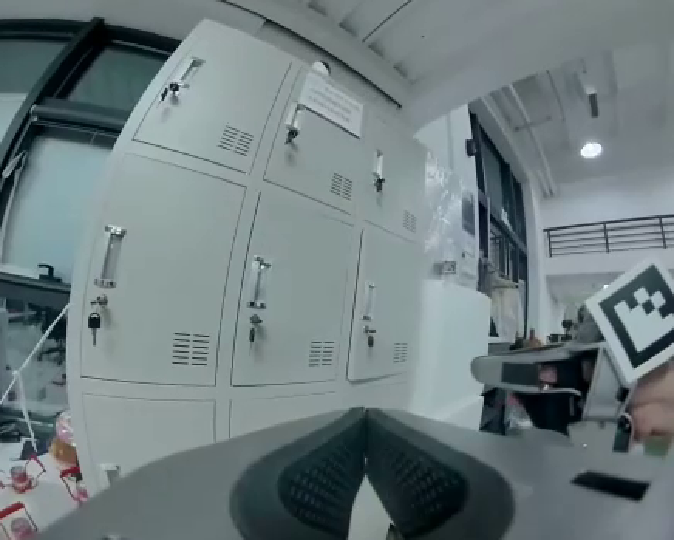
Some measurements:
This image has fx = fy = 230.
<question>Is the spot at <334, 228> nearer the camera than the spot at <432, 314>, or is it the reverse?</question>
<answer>the spot at <334, 228></answer>
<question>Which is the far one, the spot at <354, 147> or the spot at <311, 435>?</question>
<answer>the spot at <354, 147></answer>
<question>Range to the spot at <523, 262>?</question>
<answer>139.6 inches</answer>
